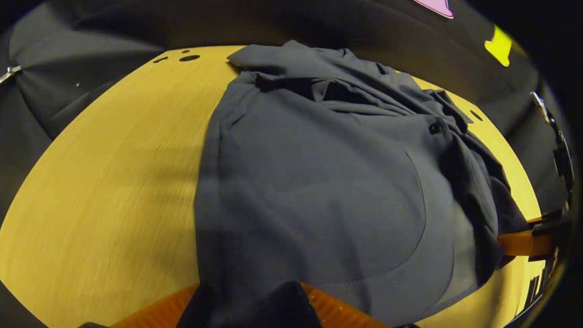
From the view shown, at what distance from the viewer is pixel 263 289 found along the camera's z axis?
0.117m

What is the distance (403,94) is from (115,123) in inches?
16.57

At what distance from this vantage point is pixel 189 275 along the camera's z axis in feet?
0.378

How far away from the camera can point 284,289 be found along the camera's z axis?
0.119 meters

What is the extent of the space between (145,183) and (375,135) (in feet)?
0.802

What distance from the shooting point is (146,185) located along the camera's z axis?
16.4 cm

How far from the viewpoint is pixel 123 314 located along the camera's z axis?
0.258 ft

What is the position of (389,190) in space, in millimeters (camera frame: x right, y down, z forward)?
(93, 24, 186)

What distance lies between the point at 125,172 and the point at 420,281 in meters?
0.297

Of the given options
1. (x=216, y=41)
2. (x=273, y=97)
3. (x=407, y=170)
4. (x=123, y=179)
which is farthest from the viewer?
(x=216, y=41)

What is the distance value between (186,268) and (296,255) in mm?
79

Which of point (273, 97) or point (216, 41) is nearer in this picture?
point (273, 97)

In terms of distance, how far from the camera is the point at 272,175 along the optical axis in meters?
0.186

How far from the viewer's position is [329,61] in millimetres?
327

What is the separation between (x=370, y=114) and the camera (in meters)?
0.271

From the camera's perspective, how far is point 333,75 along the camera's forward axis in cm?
26.6

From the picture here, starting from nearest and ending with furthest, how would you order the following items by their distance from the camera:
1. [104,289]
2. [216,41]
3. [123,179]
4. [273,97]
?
1. [104,289]
2. [123,179]
3. [273,97]
4. [216,41]

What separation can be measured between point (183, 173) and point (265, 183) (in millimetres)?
77

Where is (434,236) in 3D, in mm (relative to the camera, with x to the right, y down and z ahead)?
(136, 66, 157)

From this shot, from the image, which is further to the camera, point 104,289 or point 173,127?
point 173,127

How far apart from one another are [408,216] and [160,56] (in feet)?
2.305

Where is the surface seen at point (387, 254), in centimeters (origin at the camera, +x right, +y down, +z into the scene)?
(7.8, 7.5, 14.3)
